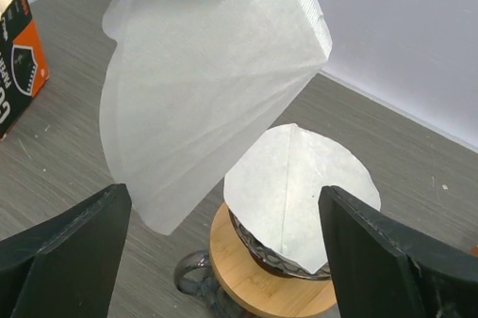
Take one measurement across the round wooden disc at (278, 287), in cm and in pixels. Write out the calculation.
True size ≈ 9.7 cm
Endpoints: (210, 238), (316, 315)
Size in pixels = sqrt((316 - 210)^2 + (315 - 238)^2) = 131 px
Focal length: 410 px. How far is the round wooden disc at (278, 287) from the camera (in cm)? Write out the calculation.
Depth = focal length * true size / size in pixels = 410 * 9.7 / 131 = 30.4 cm
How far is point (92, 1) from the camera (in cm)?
72.0
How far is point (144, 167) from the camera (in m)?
0.143
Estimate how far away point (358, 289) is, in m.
0.107
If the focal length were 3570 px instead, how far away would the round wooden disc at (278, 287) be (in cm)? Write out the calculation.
Depth = focal length * true size / size in pixels = 3570 * 9.7 / 131 = 264.3 cm
